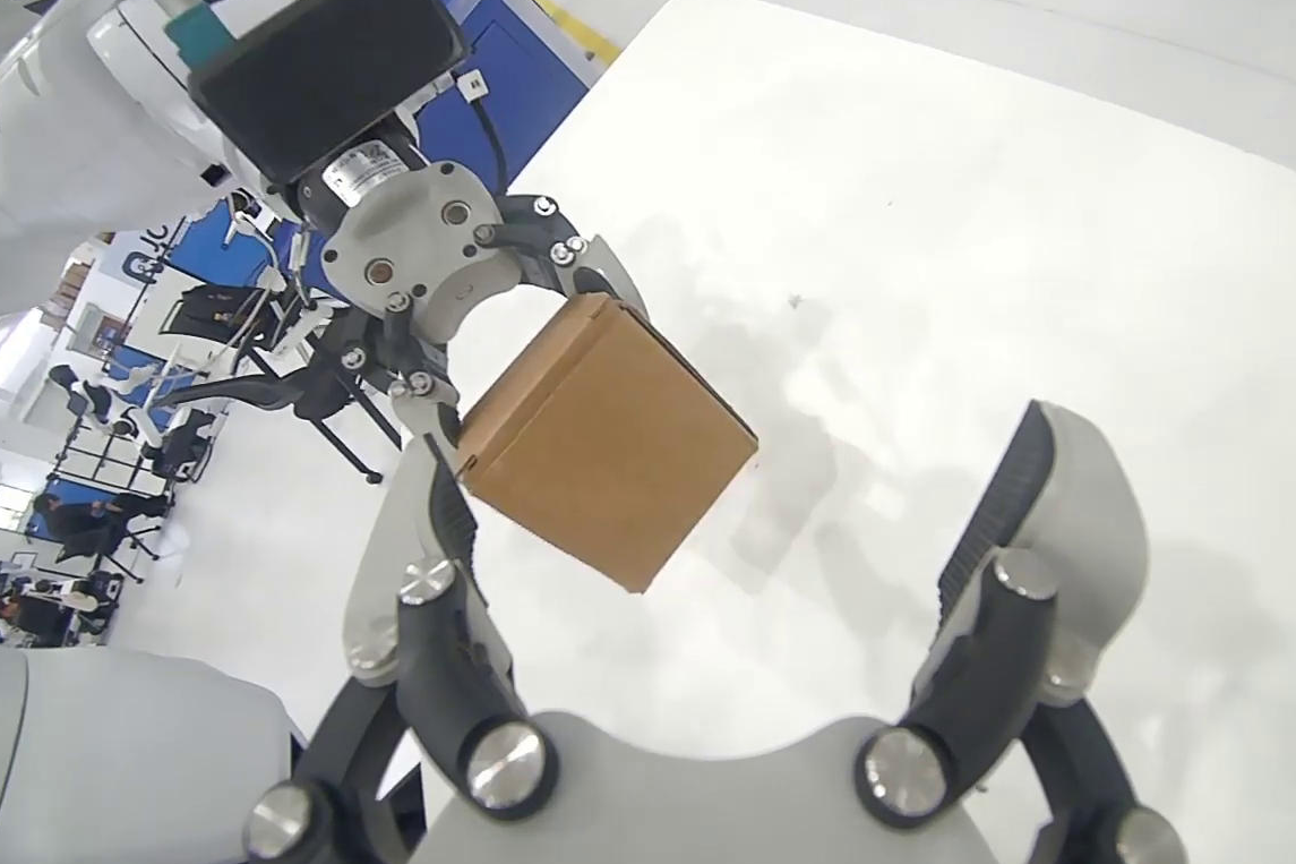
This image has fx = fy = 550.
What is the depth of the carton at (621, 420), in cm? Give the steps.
True span ≈ 8.2 cm
Endpoints: (531, 532), (677, 351)
Span in pixels = √((677 − 531)² + (532 − 351)²) = 233 px
Distance from the camera = focal length × true span ÷ span in pixels = 550 × 8.2 ÷ 233 = 19.4 cm
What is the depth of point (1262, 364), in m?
0.193
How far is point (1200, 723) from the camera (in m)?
0.166
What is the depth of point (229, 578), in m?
2.859
